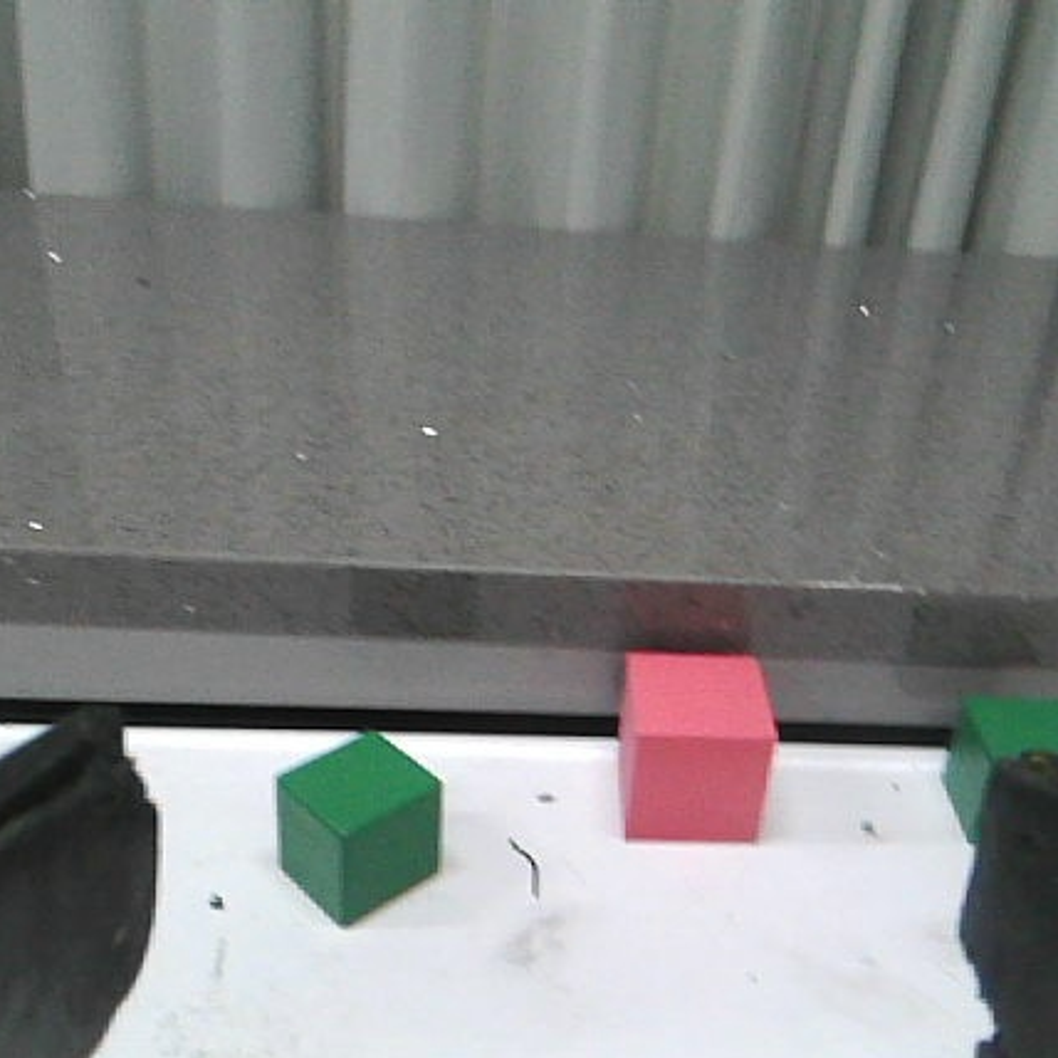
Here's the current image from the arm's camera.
Should I advise someone starting from the green cube at pixel [364, 804] to search to the right in the image for the pink cube at pixel [698, 730]?
yes

Which side of the image centre has room free of the green cube at pixel [364, 804], right or left?
right

If the pink cube at pixel [698, 730] were shoved to the right across the picture, would it head toward the middle or the edge?
the edge

